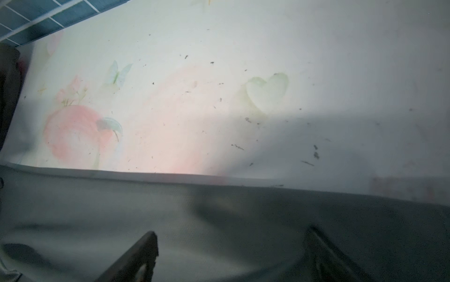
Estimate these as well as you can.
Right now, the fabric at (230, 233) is 0.02 meters from the gripper tips.
